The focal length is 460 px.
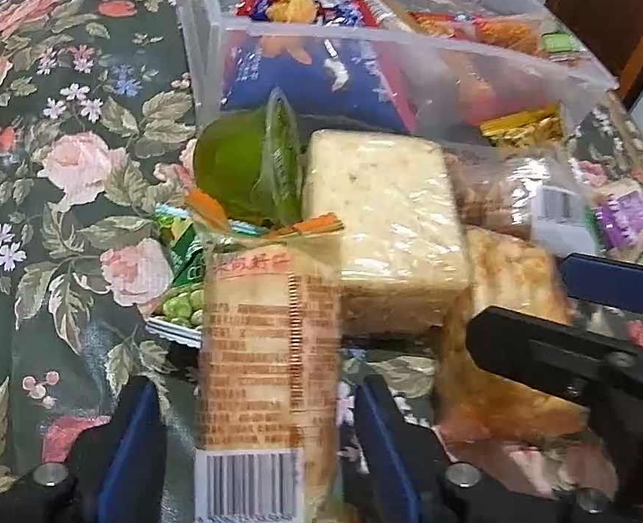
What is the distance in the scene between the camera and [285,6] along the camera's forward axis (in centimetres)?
19.4

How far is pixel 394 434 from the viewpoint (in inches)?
3.67

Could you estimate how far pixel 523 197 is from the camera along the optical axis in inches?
7.08

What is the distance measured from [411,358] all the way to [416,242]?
1.66 inches

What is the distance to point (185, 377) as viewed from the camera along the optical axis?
0.139 meters

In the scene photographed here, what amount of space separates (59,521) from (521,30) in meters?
0.305

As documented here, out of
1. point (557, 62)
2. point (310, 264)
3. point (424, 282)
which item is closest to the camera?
point (310, 264)

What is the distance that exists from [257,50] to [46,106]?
0.120 meters

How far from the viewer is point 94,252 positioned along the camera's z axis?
15.8 centimetres

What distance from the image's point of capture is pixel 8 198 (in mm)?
160

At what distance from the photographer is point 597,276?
0.161 meters

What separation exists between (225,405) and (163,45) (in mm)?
233

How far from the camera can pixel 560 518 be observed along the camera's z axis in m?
0.067

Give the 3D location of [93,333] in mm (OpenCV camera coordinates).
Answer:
(-76, 24, 139)

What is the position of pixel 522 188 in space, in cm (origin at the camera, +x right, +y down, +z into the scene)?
(8.7, -3.1, 18.1)

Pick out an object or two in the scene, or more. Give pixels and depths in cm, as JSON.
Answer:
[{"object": "orange-ended cracker pack", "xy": [266, 392], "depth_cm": 10.6}, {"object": "green jelly cup", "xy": [244, 160], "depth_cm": 16.8}]

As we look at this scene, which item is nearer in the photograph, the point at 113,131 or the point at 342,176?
the point at 342,176

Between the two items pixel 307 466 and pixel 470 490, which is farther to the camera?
pixel 307 466
